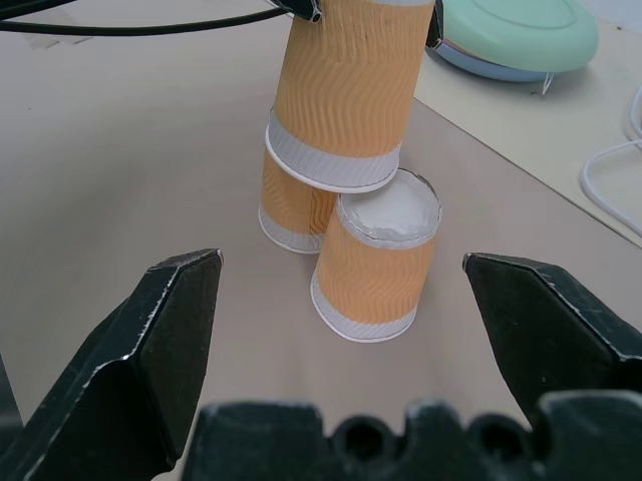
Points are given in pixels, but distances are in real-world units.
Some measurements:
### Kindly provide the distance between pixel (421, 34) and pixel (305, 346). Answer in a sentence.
Pixel (421, 34) and pixel (305, 346) are 18 cm apart.

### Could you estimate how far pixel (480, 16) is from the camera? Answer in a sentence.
From the lens, pixel (480, 16) is about 44 cm away.

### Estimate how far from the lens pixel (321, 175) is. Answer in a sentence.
Pixel (321, 175) is at a depth of 18 cm.

